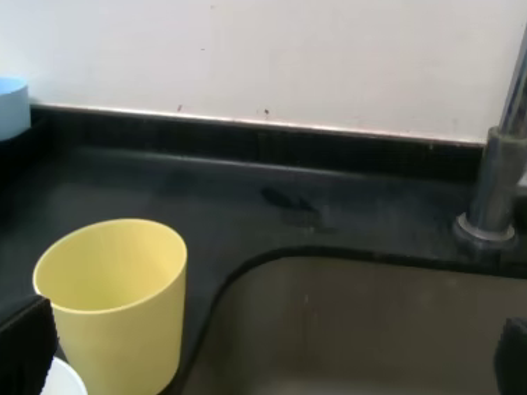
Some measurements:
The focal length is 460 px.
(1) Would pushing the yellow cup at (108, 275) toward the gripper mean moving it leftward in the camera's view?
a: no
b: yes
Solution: a
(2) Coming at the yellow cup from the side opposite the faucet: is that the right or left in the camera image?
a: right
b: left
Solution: b
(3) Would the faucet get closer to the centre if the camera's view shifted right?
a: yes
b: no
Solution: a
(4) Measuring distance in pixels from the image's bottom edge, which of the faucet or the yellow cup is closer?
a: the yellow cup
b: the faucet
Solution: a
